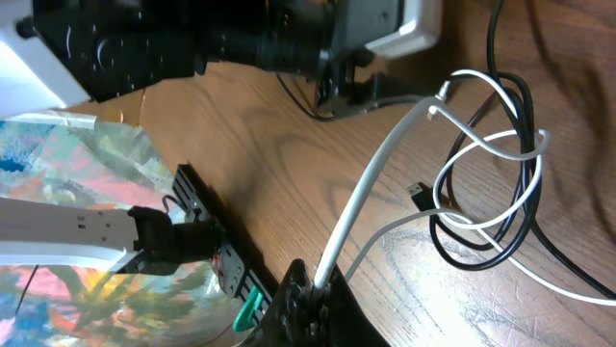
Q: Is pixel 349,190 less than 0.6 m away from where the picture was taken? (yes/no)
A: Yes
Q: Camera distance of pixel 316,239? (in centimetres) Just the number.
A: 38.5
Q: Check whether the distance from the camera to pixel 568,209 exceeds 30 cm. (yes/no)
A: No
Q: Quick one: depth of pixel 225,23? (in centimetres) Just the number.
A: 21.0
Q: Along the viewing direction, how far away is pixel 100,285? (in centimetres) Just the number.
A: 114.7
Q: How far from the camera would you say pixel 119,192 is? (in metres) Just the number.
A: 0.984
